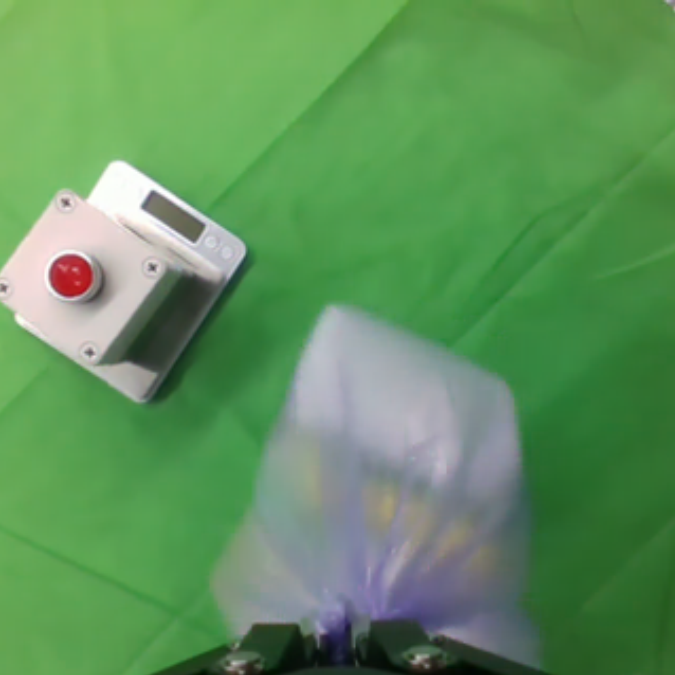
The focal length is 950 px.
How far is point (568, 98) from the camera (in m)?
0.618
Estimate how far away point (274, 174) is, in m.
0.629
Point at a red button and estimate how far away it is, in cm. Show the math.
Pixel: (75, 271)
Edge pixels: (47, 276), (100, 276)
Span in pixels = 100 - 47 = 53 px
True span: about 2.9 cm
Depth = focal length * true span / span in pixels = 950 * 2.9 / 53 = 52.0 cm
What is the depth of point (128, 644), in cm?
64.4
